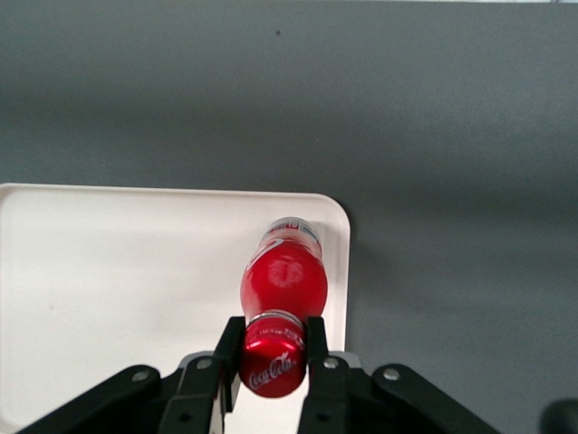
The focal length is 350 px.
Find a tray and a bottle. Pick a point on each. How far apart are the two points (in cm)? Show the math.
Tray: at (121, 278), depth ≈ 35.6 cm
Bottle: at (284, 282), depth ≈ 17.4 cm
Gap in the image plane ≈ 17.5 cm
Depth gap = 35.6 − 17.4 = 18.2 cm
Distance = √(gap in the image plane² + depth gap²) = √(17.5² + 18.2²) = 25.2 cm
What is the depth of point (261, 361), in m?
0.128
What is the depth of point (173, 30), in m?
0.346
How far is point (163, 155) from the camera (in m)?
0.350
